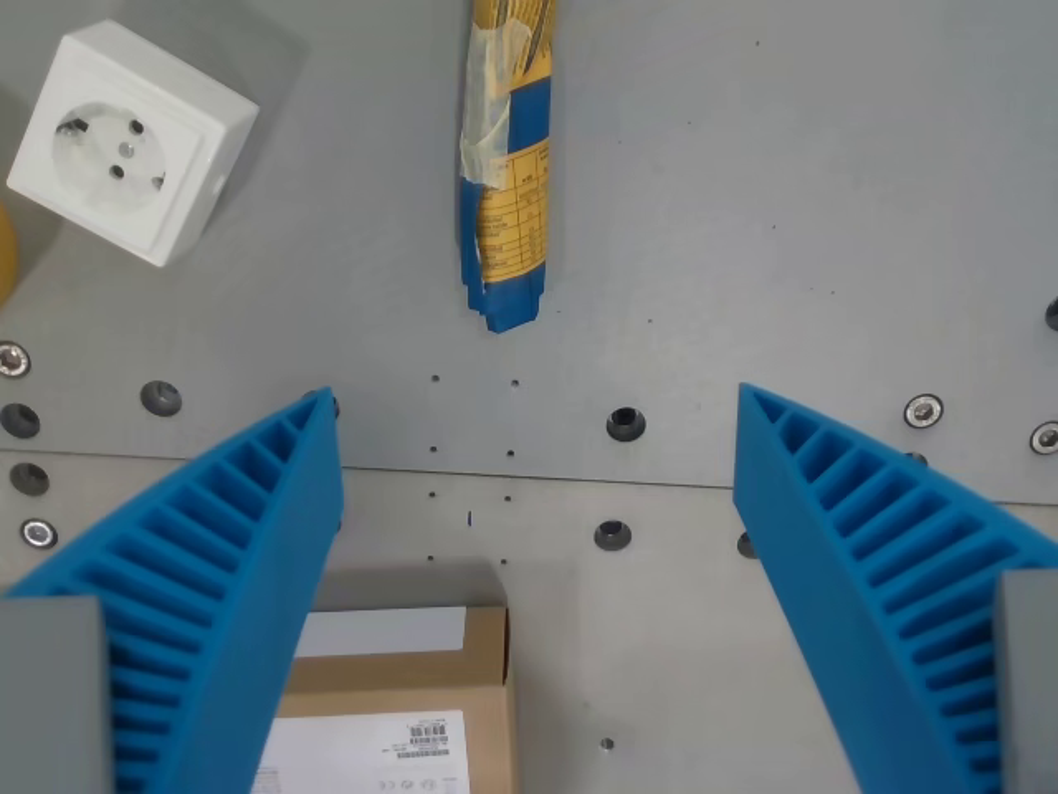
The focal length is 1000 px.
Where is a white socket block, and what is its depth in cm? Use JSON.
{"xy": [133, 141], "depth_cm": 36.8}
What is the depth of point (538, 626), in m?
0.508
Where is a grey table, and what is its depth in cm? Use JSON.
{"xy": [794, 215], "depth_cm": 41.8}
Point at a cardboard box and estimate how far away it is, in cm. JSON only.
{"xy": [405, 695], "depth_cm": 44.5}
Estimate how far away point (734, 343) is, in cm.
44.2
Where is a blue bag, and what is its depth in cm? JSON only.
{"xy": [505, 166], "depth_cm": 37.3}
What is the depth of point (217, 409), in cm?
45.4
